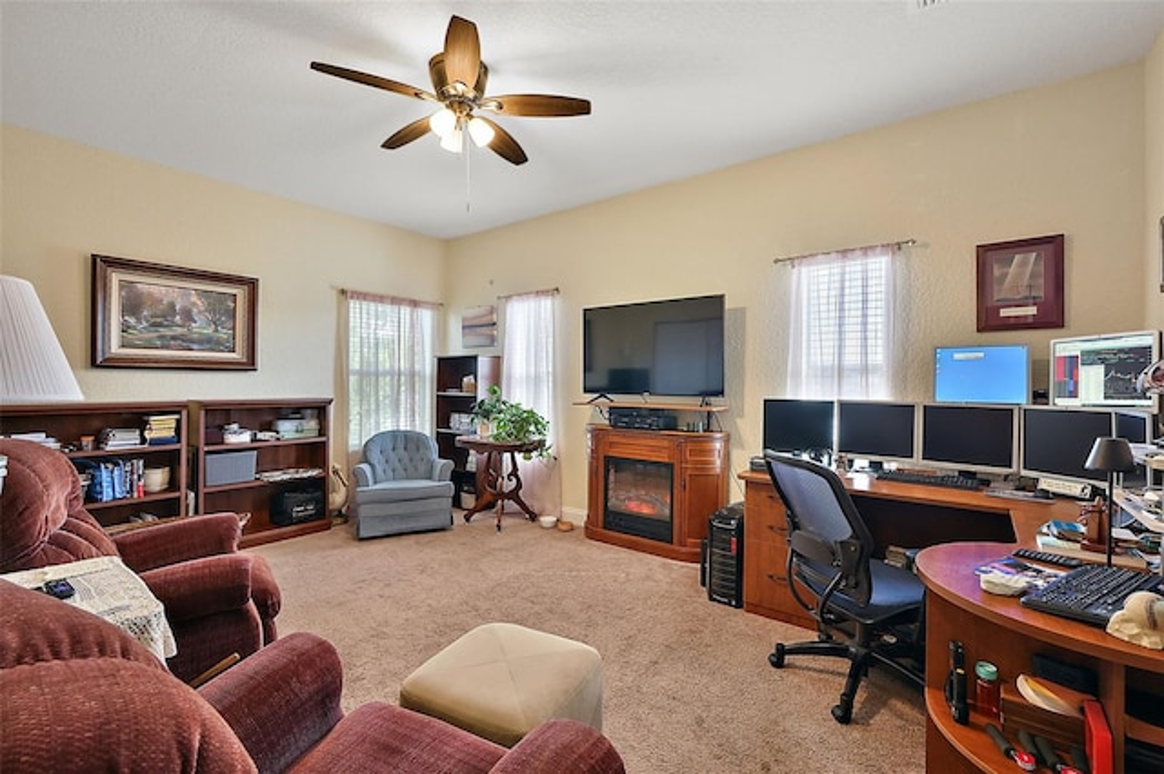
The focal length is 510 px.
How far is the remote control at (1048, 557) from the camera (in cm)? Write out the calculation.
Opposite edges: (1013, 552), (1082, 565)
True span across the view ≈ 21.0 cm
Span in the image = √((1082 - 1013)² + (565 - 552)²) = 70 px
Distance from the camera = focal length × true span / span in the image = 510 × 21.0 / 70 = 153.0 cm
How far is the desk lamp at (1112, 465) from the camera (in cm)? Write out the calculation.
Opposite edges: (1132, 452), (1107, 565)
True span across the view ≈ 30.1 cm
Span in the image = √((1132 - 1107)² + (565 - 452)²) = 116 px
Distance from the camera = focal length × true span / span in the image = 510 × 30.1 / 116 = 132.3 cm
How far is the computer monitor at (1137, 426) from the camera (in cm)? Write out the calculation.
Opposite edges: (1114, 427), (1155, 427)
True span across the view ≈ 15.8 cm
Span in the image = 1155 - 1114 = 41 px
Distance from the camera = focal length × true span / span in the image = 510 × 15.8 / 41 = 196.5 cm
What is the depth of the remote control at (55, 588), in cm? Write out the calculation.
Opposite edges: (40, 589), (74, 589)
True span across the view ≈ 8.7 cm
Span in the image = 74 - 40 = 34 px
Distance from the camera = focal length × true span / span in the image = 510 × 8.7 / 34 = 130.5 cm
